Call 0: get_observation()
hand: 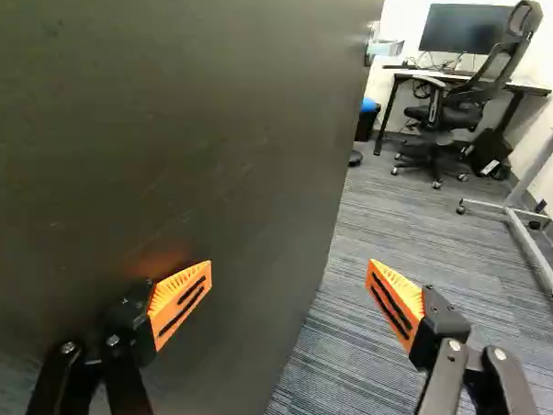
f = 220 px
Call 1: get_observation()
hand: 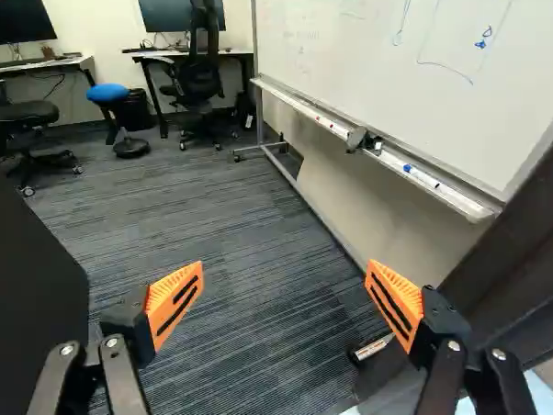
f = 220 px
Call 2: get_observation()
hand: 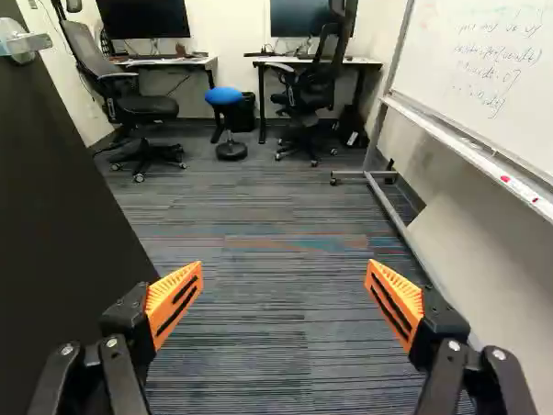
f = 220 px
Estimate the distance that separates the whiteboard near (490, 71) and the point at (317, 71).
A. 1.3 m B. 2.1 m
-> A
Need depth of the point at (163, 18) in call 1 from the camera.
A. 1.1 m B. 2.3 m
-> B
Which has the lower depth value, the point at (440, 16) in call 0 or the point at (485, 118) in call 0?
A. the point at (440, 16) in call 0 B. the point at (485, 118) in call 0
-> A
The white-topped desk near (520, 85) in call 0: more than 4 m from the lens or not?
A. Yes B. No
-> B
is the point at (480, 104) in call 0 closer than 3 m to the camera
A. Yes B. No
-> A
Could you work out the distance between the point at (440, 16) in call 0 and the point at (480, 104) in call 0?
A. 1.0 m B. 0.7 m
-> A
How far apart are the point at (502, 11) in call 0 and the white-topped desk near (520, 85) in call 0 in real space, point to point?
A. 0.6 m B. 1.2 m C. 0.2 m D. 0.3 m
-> A
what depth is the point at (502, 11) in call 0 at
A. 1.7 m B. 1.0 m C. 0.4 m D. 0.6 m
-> A
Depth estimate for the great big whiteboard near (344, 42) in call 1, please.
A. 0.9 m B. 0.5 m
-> A
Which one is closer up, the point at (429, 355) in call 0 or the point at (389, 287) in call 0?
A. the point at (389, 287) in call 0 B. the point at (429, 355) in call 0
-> B
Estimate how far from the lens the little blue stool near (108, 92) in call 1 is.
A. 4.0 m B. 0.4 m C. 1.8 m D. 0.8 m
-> C
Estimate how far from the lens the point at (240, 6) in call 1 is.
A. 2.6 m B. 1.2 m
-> A
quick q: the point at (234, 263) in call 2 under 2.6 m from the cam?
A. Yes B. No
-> A
